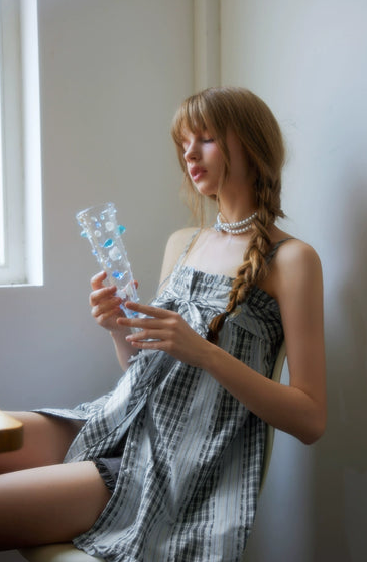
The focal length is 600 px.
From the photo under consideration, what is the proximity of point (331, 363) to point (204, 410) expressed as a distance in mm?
401

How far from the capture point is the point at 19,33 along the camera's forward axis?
1.65 metres

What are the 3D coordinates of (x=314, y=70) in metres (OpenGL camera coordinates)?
(0.32, 0.51, -1.45)

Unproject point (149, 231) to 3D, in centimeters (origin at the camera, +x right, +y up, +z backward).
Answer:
(-10, 15, -177)

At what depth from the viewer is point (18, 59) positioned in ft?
5.41

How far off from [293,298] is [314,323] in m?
0.06

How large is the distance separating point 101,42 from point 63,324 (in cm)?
78

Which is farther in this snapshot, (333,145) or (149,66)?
(149,66)

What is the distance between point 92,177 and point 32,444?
74 cm

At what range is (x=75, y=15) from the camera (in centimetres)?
161

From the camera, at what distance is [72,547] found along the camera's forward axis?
1.02 metres

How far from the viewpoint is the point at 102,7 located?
166 centimetres

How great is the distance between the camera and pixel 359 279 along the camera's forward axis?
1.33 meters

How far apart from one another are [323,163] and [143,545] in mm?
929

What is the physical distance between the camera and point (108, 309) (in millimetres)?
1158

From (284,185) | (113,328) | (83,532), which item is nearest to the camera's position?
(83,532)

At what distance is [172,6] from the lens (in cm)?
180

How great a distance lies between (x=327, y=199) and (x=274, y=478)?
2.44 feet

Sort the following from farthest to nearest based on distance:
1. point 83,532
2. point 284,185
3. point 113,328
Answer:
point 284,185 > point 113,328 > point 83,532

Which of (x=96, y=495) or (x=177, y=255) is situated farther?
(x=177, y=255)

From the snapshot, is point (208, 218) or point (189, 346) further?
point (208, 218)

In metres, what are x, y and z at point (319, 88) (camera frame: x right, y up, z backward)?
(0.32, 0.46, -1.43)

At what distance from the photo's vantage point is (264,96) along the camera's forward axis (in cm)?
163
